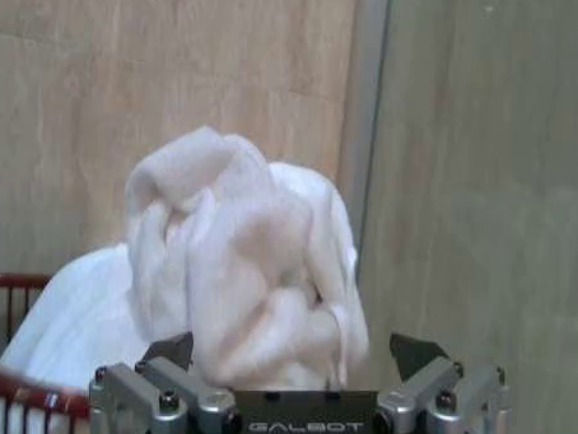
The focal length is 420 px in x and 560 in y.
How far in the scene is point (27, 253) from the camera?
0.465m

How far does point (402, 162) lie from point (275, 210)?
0.837 feet

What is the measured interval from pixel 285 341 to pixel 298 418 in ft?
0.645

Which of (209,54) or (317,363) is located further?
(209,54)

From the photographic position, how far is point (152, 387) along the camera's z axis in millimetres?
136

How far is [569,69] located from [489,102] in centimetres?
7.7

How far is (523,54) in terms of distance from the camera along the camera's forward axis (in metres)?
0.379

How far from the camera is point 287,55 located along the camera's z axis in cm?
55.7

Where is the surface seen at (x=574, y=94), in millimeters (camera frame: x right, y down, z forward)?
(227, -73, 335)

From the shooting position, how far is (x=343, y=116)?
60.1 centimetres

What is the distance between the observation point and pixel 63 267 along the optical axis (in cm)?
48.1

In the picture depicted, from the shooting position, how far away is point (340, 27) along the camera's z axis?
582mm

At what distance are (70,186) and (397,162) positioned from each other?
40.1cm

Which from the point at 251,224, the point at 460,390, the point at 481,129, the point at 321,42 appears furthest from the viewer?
the point at 321,42

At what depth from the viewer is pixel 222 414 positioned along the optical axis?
0.123 m

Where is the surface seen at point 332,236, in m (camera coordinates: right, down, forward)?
(0.046, 0.015, 0.442)

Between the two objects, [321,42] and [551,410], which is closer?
[551,410]

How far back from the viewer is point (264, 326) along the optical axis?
32.5cm

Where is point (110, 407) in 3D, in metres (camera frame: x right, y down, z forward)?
(-0.065, 0.052, 0.147)

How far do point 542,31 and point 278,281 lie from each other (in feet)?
0.918

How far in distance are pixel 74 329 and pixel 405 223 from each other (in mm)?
381

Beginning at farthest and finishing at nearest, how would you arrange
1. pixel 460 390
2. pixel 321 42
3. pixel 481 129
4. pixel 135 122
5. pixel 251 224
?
pixel 321 42 → pixel 135 122 → pixel 481 129 → pixel 251 224 → pixel 460 390

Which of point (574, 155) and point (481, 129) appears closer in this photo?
point (574, 155)
